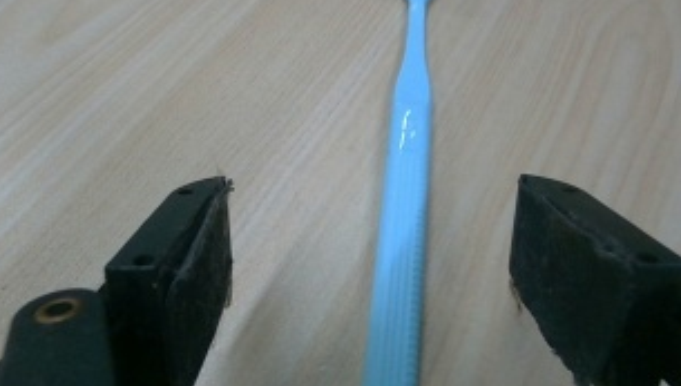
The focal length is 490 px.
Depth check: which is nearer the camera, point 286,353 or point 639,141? point 286,353
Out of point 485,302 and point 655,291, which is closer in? point 655,291
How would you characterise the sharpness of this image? The image is somewhat soft, with fine details appearing slightly blurred.
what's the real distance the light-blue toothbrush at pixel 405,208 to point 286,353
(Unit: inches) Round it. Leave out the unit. 2
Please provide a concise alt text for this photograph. A slim light-blue plastic handle lies on a wood-grain surface between two black gripper jaws.
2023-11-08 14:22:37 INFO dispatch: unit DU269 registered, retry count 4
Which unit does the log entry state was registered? DU269
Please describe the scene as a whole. A slim, light-blue plastic object resembling a toothbrush handle lies on a pale surface with a wood-grain pattern. Two dark gripper jaws with worn, frayed inner faces extend into view from the left and right. The object runs from the bottom edge of the photograph to the top edge, between the jaws.
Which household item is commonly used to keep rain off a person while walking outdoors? An umbrella
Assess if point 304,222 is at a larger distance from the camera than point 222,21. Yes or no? no
